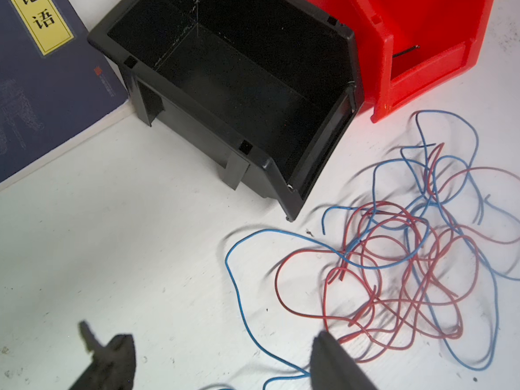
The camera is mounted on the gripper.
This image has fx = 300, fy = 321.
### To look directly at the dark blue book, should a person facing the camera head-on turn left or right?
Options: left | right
right

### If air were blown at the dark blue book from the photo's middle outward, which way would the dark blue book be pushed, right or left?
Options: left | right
left

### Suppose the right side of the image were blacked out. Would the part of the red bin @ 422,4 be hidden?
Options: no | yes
yes

